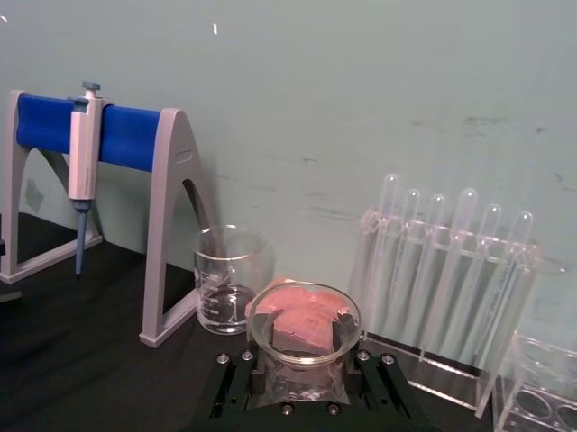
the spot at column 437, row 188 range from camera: 37.3 centimetres
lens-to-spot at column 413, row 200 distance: 38.6 centimetres
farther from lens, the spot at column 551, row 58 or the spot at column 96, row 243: The spot at column 96, row 243
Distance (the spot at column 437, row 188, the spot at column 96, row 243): 58.7 centimetres
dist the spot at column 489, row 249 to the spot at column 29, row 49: 74.2 centimetres
